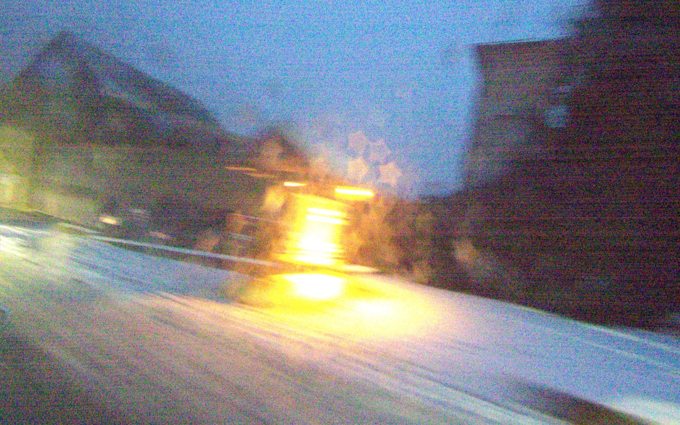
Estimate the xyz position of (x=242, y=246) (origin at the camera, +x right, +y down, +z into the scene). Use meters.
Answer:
(-2.68, 0.63, 9.48)

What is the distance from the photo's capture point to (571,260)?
696 cm

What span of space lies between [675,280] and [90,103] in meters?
22.8

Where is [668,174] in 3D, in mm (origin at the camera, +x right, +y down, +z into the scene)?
(6723, -949, 7177)

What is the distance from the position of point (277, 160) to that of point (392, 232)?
5.63m

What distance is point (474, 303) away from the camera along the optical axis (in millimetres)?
7278

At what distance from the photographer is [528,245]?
326 inches

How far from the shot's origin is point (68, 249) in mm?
7846

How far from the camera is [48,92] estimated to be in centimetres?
1837

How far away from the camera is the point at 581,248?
6978mm

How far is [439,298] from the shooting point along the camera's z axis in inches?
287

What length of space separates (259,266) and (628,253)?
7.48 m

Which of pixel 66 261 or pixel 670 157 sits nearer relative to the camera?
pixel 66 261

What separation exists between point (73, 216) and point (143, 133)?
257 inches

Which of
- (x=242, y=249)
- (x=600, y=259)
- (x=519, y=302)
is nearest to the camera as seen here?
(x=600, y=259)

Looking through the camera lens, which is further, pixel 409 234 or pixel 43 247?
pixel 409 234

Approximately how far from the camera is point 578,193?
367 inches

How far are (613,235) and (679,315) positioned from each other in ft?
6.67

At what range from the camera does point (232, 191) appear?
43.3 ft

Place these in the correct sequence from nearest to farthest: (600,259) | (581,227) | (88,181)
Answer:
(600,259), (581,227), (88,181)

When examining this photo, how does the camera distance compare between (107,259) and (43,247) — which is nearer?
(107,259)

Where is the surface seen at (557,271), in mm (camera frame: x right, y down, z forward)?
(4645, 1015, 7513)

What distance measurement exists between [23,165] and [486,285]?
23.7 m
